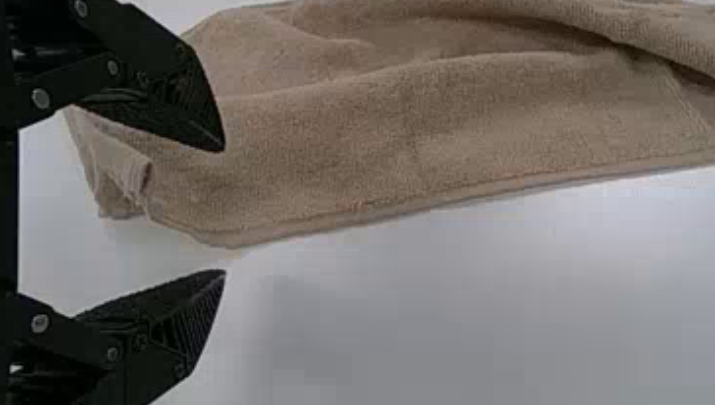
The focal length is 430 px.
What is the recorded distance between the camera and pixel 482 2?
30.6cm

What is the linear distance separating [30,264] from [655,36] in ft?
1.41

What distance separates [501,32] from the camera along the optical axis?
31.7 centimetres

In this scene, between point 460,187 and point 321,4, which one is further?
point 321,4

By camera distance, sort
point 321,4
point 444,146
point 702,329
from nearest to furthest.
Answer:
point 702,329, point 444,146, point 321,4

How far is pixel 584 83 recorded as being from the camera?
29.0cm

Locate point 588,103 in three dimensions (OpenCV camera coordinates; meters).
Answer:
(0.161, -0.069, 0.290)

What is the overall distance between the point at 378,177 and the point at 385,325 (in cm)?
9.2

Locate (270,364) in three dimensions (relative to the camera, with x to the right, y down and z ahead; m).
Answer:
(-0.045, 0.083, 0.218)

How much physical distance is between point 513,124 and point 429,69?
2.66 inches

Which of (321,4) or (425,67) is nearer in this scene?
(425,67)

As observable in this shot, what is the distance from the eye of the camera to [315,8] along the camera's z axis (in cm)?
33.9

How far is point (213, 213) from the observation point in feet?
0.87

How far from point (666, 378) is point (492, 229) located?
0.367ft

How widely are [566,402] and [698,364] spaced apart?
6.9 centimetres

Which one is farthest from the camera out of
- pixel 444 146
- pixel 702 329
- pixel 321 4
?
pixel 321 4

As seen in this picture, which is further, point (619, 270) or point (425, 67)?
point (425, 67)

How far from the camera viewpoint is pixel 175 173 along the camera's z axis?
10.55 inches

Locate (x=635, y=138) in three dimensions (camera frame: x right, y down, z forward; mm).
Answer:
(184, -42, 273)

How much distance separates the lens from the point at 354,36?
33.7cm

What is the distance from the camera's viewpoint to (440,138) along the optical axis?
0.28 metres

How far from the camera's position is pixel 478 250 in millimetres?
244
